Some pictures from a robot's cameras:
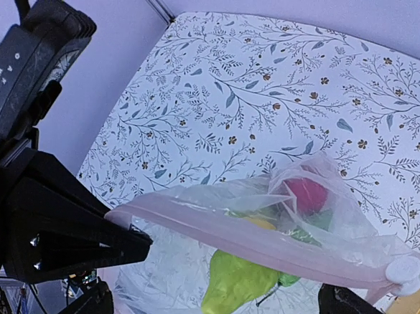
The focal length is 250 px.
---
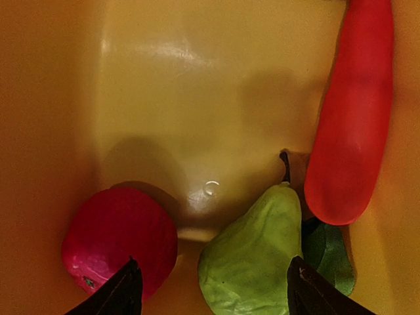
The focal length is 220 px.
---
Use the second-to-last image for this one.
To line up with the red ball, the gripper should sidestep right.
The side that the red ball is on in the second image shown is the left.
